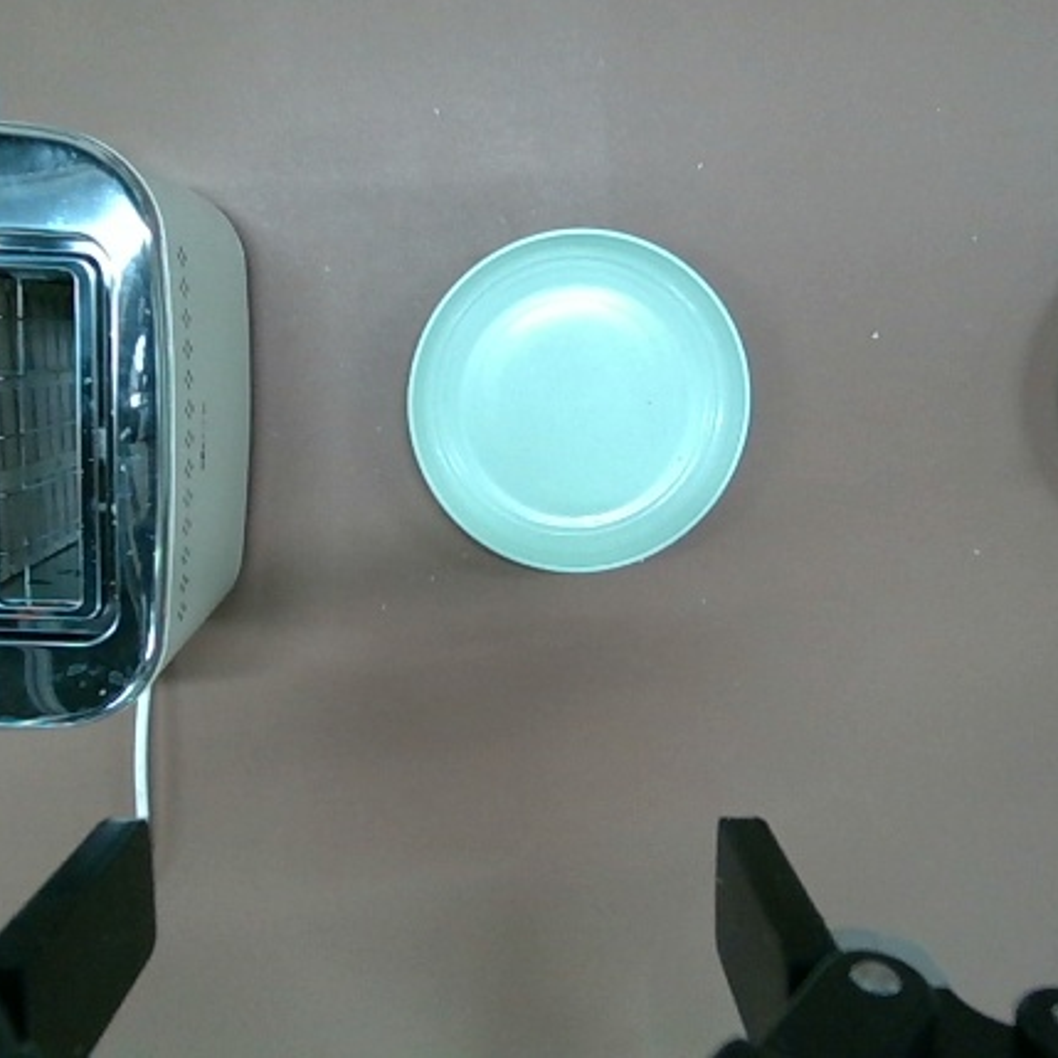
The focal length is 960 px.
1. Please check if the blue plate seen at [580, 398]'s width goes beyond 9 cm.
yes
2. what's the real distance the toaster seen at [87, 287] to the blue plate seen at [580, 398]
Straight line: 28.8 cm.
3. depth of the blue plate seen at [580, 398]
57.1 cm or so.
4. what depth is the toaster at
I'd say 37.9 cm.
